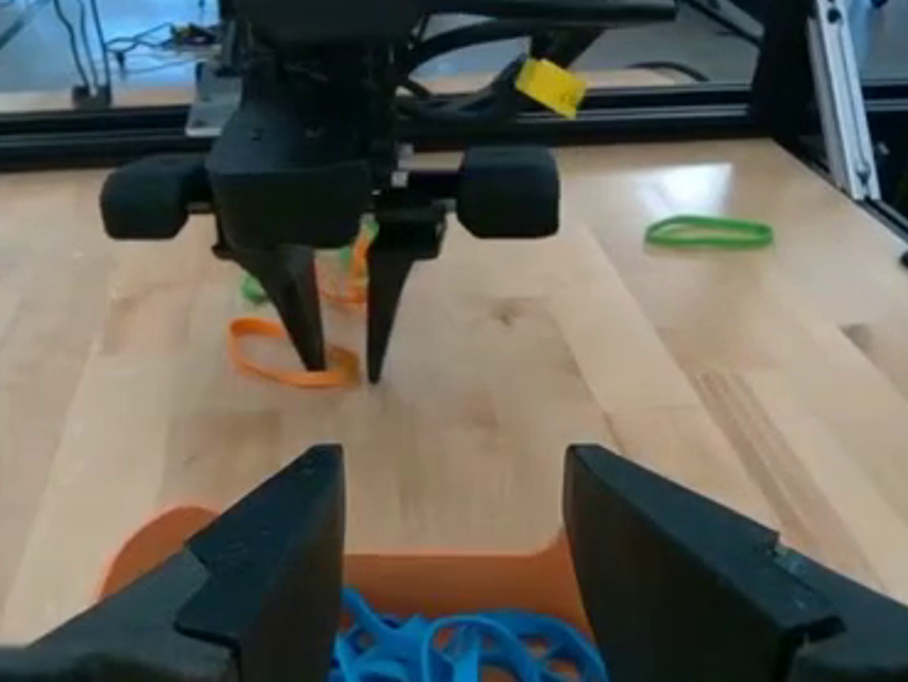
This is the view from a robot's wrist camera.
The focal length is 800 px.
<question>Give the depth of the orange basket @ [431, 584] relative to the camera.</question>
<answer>about 242 mm</answer>
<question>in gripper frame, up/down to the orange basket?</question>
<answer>93 mm down</answer>
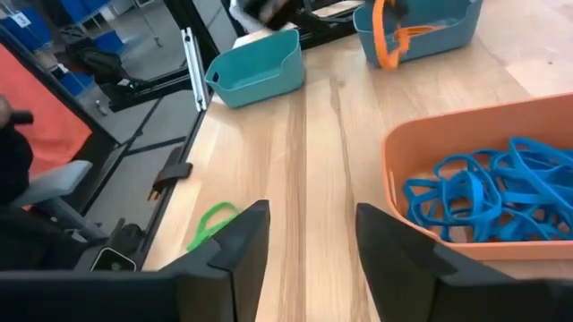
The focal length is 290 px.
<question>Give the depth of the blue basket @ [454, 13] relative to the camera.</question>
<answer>about 414 mm</answer>
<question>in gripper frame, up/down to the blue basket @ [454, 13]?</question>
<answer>111 mm up</answer>
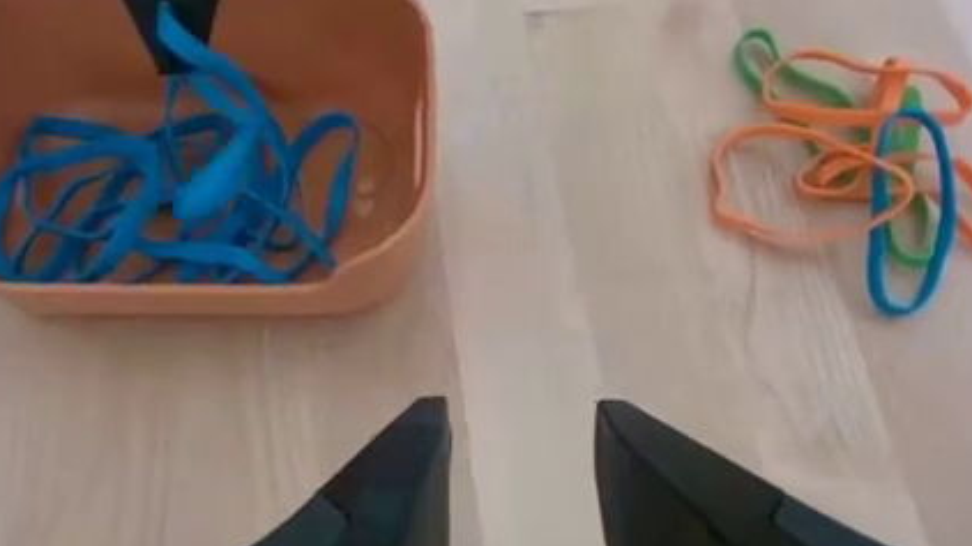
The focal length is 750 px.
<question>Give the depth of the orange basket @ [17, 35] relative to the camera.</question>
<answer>about 242 mm</answer>
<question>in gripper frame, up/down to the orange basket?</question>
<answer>54 mm up</answer>
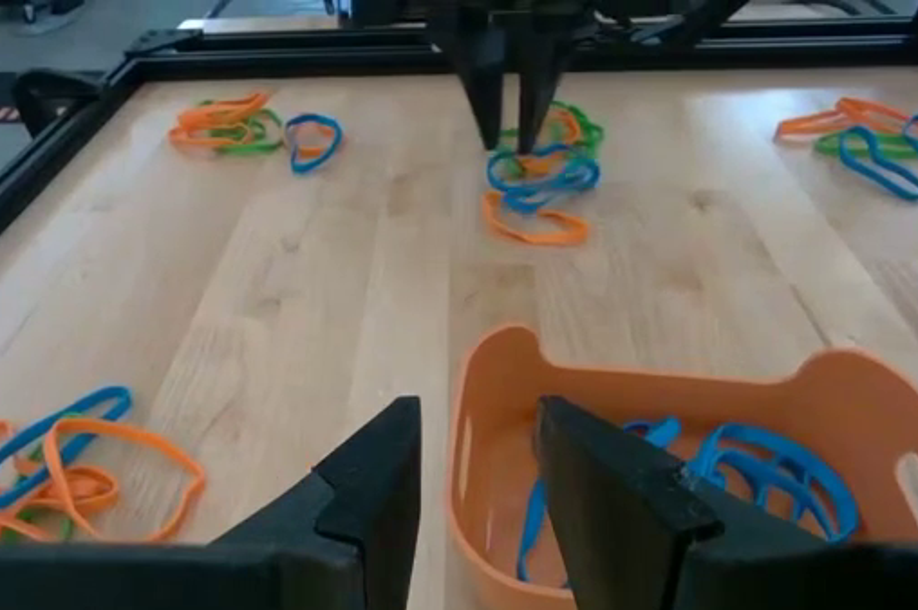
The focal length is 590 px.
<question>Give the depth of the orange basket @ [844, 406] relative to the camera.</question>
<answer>about 213 mm</answer>
